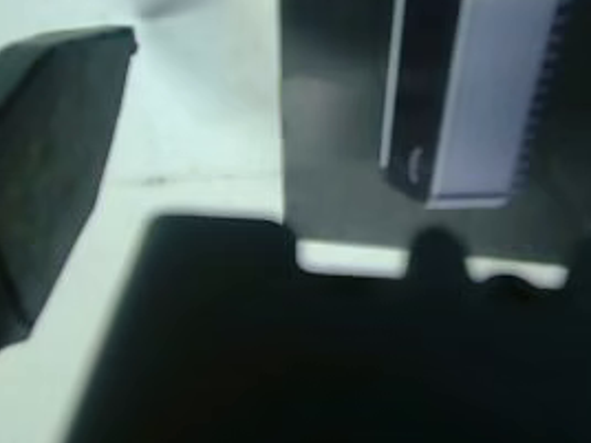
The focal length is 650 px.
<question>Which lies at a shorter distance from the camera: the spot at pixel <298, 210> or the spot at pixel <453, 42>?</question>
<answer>The spot at pixel <453, 42>.</answer>
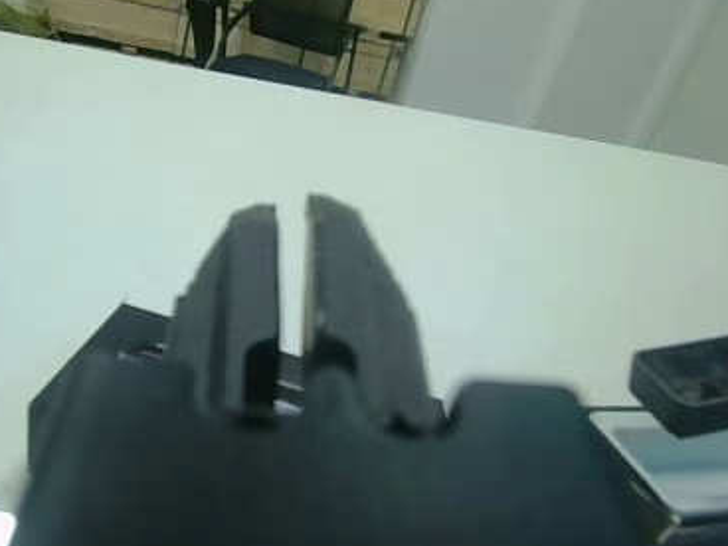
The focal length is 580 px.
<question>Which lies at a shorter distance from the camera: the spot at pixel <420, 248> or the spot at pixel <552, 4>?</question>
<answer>The spot at pixel <420, 248>.</answer>
